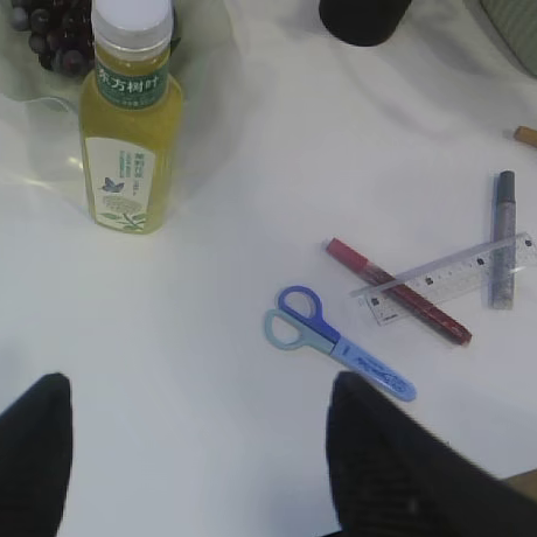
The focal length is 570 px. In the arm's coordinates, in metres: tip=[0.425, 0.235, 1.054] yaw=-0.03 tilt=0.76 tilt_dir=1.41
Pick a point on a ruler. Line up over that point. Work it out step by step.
Ruler: pixel (461, 273)
Where the gripper would land: (141, 466)
Error right in the picture: about 0.252 m
Error up in the picture: about 0.151 m
Picture right, in the arm's axes = (cos(yaw), sin(yaw)) = (cos(-0.03), sin(-0.03)) = (1.000, -0.030)
Picture up, in the arm's axes = (-sin(yaw), cos(yaw)) = (0.030, 1.000)
Move = error right * picture right + error up * picture up = 0.252 * (1.000, -0.030) + 0.151 * (0.030, 1.000) = (0.257, 0.143) m
Goal = tip + move = (0.425, 0.235) + (0.257, 0.143) = (0.682, 0.378) m
Length of the move = sqrt(0.257^2 + 0.143^2) = 0.294 m
Lined up before moving (within 0.02 m)? 0.294 >= 0.02, so no
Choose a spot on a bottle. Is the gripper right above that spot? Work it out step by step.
Bottle: pixel (132, 98)
Where the gripper would land: (141, 466)
Error right in the picture: about -0.020 m
Error up in the picture: about 0.184 m
Picture right, in the arm's axes = (cos(yaw), sin(yaw)) = (cos(-0.03), sin(-0.03)) = (1.000, -0.030)
Picture up, in the arm's axes = (-sin(yaw), cos(yaw)) = (0.030, 1.000)
Move = error right * picture right + error up * picture up = -0.020 * (1.000, -0.030) + 0.184 * (0.030, 1.000) = (-0.014, 0.185) m
Goal = tip + move = (0.425, 0.235) + (-0.014, 0.185) = (0.411, 0.420) m
Length of the move = sqrt((-0.014)^2 + 0.185^2) = 0.186 m
Lined up (within 0.02 m)? 0.186 >= 0.02, so no
